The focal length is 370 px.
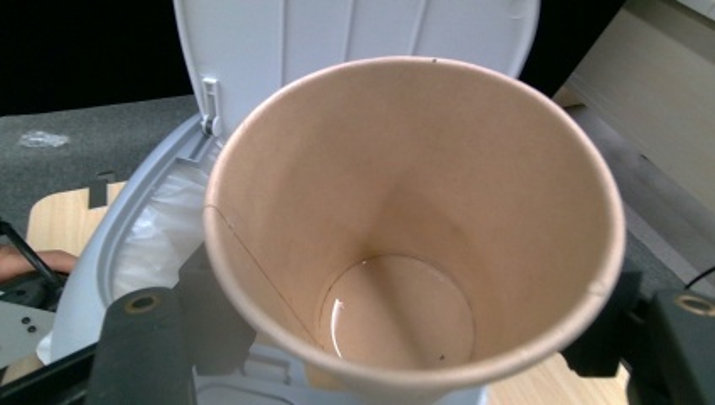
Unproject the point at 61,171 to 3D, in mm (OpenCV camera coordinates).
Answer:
(-1012, -105, 1246)

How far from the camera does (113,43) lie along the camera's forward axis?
42.24 inches

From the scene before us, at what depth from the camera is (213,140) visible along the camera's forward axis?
0.729 ft

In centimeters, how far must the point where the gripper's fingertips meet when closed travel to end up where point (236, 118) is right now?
14.6

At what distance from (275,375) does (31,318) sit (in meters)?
0.229

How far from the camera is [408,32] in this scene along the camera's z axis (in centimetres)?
17.3

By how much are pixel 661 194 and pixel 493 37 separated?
1.862 m

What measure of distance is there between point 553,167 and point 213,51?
0.596 feet

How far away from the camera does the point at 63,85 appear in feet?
3.724

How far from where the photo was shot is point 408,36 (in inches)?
6.85

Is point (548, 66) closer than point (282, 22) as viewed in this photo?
No

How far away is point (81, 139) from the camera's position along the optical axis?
1335 mm

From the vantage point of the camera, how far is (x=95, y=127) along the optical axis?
4.507ft

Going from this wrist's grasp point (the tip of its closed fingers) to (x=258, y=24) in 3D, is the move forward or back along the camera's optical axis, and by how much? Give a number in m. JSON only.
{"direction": "forward", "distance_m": 0.070}

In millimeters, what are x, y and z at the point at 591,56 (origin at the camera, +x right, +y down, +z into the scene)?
(933, -579, 1449)

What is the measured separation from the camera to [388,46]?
179mm

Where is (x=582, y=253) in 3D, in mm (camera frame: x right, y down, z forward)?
(43, 10, 70)

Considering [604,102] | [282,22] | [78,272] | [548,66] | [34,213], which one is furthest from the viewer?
[604,102]

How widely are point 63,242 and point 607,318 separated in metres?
0.525

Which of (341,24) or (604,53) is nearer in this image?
(341,24)

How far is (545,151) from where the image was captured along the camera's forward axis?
0.082 metres

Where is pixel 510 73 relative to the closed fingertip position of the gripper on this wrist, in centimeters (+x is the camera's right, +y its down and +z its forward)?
(6.4, -6.7, 6.0)

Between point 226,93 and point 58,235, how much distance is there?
36.3 cm

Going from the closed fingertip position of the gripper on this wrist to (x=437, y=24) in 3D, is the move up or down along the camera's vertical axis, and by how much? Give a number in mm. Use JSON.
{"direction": "up", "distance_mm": 88}

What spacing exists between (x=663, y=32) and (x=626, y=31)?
0.396 ft

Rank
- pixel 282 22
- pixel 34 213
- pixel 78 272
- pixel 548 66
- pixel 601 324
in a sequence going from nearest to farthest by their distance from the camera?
pixel 601 324 → pixel 78 272 → pixel 282 22 → pixel 34 213 → pixel 548 66
